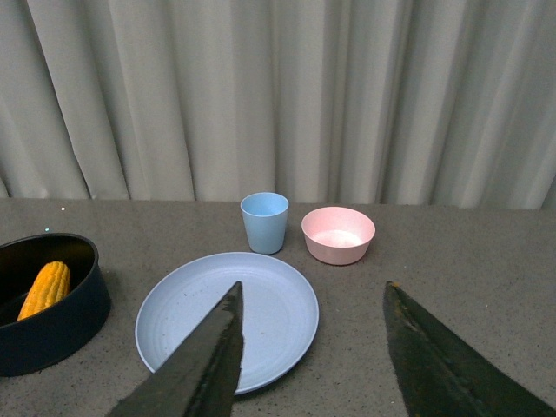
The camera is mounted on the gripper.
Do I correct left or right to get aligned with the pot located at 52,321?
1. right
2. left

2

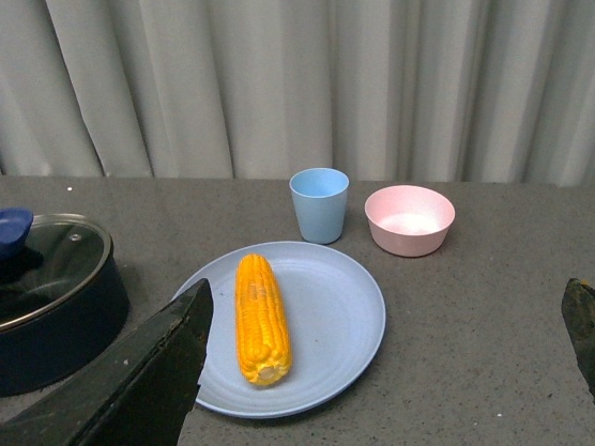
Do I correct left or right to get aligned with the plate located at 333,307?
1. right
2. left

2

